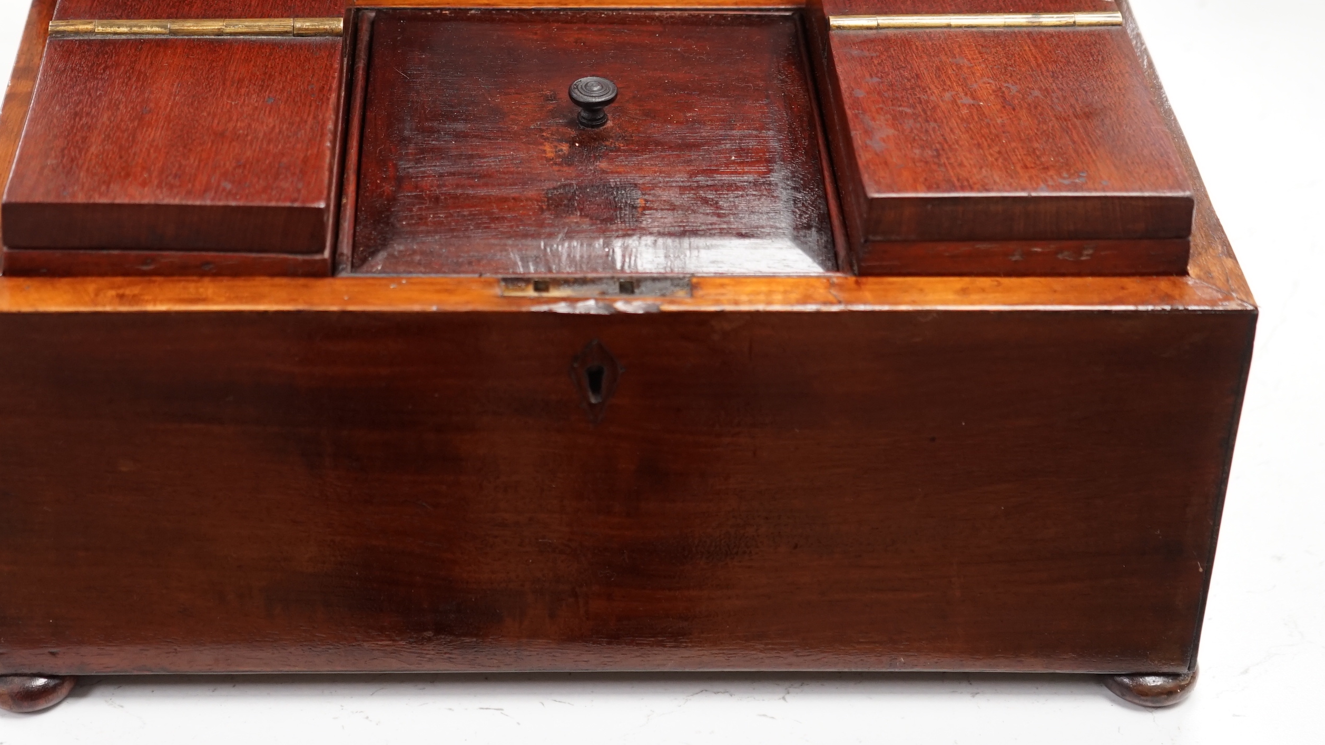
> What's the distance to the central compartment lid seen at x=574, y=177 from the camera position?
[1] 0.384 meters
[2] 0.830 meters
2
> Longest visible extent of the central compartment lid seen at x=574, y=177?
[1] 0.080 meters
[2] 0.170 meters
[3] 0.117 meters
3
